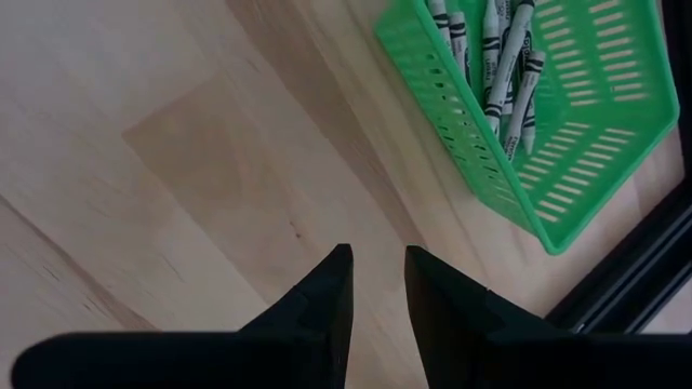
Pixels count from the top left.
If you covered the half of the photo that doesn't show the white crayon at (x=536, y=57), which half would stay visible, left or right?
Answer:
Right.
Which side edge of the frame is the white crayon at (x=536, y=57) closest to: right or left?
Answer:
Right.
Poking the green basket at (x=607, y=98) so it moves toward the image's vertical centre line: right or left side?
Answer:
Right.
